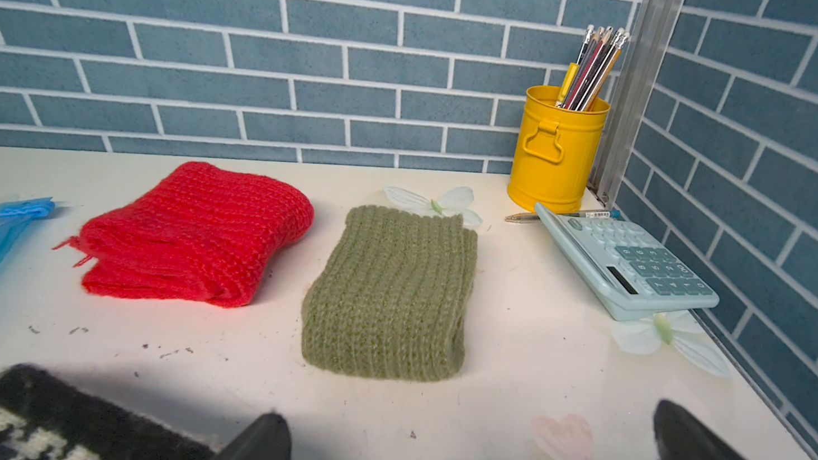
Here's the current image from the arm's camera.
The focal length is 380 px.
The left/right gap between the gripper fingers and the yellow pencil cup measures 10.2 cm right.
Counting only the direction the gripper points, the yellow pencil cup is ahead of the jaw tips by 32.5 cm.
